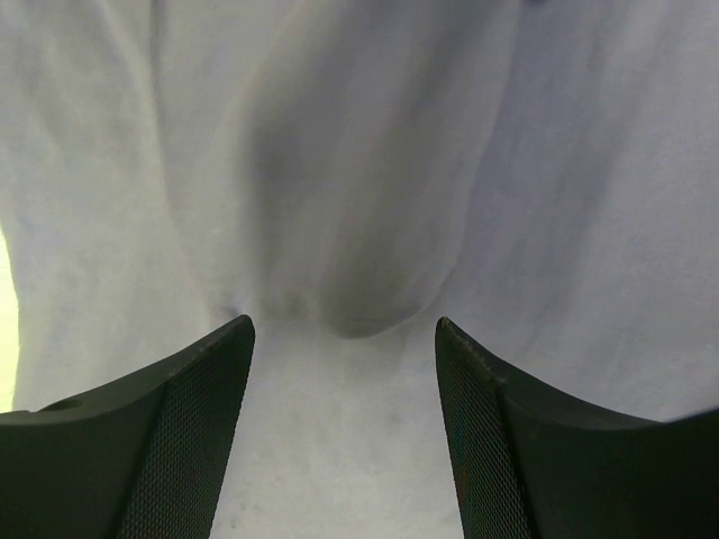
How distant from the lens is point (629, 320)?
0.523ft

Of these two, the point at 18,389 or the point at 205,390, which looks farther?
the point at 18,389

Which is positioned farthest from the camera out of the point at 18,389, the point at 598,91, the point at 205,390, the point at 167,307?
the point at 18,389

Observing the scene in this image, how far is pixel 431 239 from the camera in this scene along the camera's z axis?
0.534 ft

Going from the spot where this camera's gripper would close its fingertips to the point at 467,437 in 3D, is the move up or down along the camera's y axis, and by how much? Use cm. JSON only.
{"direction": "down", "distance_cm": 2.2}

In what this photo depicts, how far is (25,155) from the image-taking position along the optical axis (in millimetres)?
178

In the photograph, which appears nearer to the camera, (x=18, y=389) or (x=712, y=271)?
(x=712, y=271)

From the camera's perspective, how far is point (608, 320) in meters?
0.161

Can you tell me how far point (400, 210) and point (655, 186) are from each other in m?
0.085

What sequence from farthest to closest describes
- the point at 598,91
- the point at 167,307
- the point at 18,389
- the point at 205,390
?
the point at 18,389
the point at 167,307
the point at 598,91
the point at 205,390

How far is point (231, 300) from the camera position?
0.178 m

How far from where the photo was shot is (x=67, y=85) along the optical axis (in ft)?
0.549

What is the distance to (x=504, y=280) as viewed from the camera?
16.3cm

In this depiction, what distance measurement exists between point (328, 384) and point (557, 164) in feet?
0.405

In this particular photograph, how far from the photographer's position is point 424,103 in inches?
5.86

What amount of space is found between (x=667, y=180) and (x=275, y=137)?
13.4 cm

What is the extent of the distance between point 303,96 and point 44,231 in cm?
12.8

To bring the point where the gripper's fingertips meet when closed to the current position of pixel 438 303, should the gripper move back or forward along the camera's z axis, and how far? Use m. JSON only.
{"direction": "forward", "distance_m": 0.021}

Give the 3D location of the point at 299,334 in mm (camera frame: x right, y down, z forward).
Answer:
(-25, 25, 184)

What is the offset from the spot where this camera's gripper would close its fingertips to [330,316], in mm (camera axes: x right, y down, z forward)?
(-5, 0, 29)

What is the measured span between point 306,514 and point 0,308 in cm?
17.2

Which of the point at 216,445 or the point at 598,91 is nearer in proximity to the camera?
the point at 216,445

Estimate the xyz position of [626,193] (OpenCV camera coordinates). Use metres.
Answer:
(0.090, -0.027, 0.148)

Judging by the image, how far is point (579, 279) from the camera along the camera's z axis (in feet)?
0.520

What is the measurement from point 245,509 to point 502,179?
0.195m

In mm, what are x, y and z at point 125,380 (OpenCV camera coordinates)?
(-49, 22, 91)

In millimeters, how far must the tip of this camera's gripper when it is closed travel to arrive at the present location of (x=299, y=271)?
34
